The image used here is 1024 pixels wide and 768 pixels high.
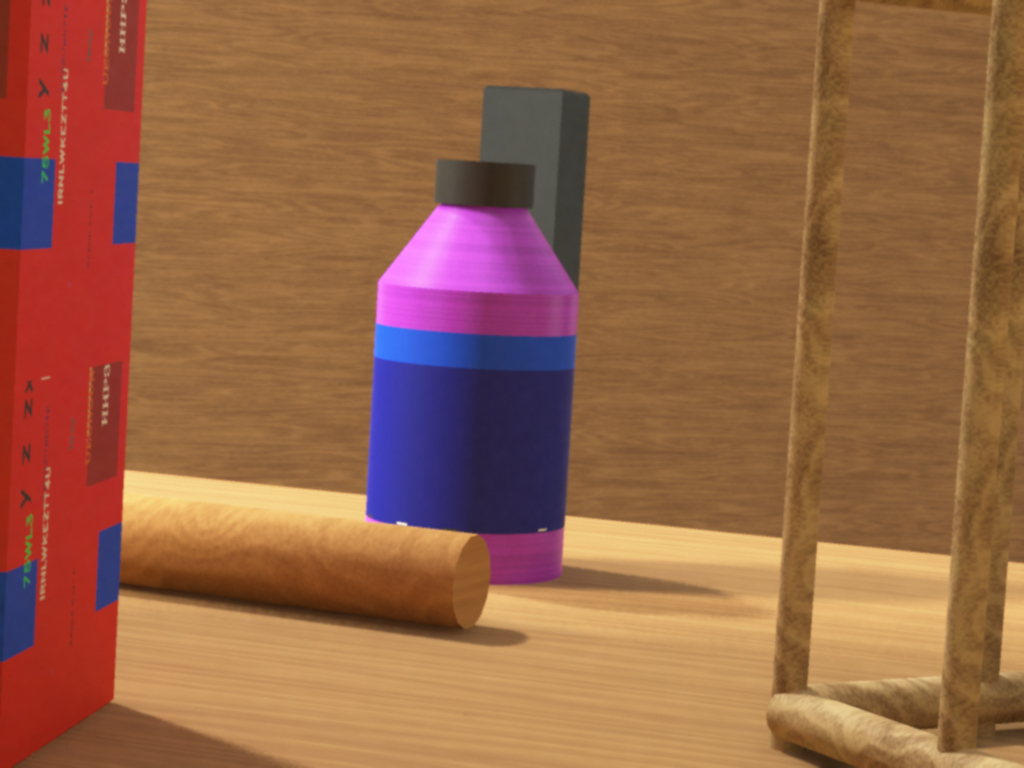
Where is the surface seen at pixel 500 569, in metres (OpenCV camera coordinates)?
(-0.003, 0.054, 0.733)

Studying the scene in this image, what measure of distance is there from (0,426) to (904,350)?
13.751ft

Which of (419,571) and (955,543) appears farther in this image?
(419,571)

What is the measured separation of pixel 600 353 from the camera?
437.0cm

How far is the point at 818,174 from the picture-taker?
0.528m

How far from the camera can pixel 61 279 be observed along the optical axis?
490mm

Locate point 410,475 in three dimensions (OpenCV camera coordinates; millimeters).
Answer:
(-30, 27, 733)

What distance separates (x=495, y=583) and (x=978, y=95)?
156.88 inches

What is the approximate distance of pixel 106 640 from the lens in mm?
537

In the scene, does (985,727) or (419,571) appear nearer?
(985,727)

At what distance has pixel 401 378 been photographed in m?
0.735

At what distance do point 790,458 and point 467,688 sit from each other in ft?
0.333

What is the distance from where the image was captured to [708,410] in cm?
445.3

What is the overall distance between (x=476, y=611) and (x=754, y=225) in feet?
12.566

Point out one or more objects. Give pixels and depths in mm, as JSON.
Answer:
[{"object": "bottle", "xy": [477, 375], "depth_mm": 726}]

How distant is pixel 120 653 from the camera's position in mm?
600

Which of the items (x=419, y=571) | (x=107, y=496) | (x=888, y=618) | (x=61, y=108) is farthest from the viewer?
(x=888, y=618)

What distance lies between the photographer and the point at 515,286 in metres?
0.728
